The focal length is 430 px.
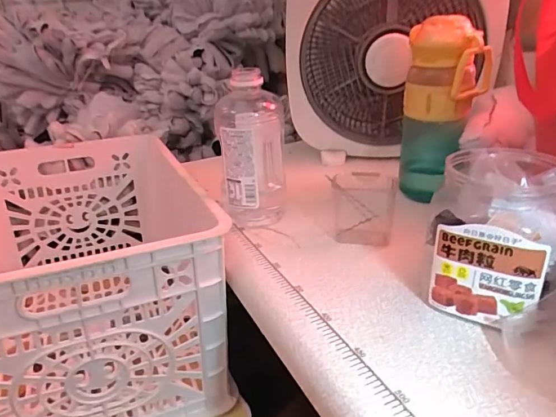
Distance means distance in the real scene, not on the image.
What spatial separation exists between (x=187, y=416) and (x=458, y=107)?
51.9 cm

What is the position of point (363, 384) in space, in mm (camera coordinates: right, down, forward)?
(65, 134, 335)

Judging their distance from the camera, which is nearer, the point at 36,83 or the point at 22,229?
the point at 22,229

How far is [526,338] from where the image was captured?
14.27 inches

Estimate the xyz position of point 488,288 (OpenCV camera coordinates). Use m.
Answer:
(0.173, 0.066, 0.368)

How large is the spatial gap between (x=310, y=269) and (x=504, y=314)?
0.19 metres

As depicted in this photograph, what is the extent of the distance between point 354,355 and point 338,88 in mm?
500

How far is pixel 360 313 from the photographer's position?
40.8 centimetres

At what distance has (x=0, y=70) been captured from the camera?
1.05 meters

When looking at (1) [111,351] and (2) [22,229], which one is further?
(2) [22,229]

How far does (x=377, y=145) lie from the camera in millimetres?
769

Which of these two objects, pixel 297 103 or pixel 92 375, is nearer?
pixel 92 375

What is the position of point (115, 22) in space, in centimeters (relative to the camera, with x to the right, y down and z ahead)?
(-39.3, -44.8, 101.7)

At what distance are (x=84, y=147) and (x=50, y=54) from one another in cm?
35.8

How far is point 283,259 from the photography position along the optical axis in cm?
50.4

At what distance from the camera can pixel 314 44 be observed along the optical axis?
0.79 meters

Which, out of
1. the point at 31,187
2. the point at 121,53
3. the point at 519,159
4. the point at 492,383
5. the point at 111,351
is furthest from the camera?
the point at 121,53

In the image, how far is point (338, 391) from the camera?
1.102ft

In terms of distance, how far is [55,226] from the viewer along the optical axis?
825 millimetres

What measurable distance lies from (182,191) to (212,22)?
485mm

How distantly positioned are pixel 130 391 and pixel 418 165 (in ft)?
1.60

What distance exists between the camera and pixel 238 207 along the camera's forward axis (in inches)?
22.14

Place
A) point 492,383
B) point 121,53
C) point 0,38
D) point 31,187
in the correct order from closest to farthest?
point 492,383
point 31,187
point 0,38
point 121,53
